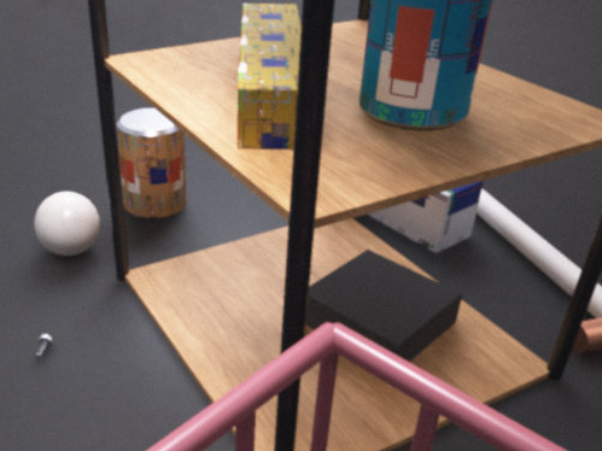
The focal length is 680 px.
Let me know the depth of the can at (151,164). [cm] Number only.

74

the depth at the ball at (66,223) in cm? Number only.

67

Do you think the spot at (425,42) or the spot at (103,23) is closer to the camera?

spot at (425,42)

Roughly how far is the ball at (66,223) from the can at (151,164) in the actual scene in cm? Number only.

12

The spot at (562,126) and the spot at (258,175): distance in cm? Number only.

22

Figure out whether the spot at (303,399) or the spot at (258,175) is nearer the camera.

spot at (258,175)

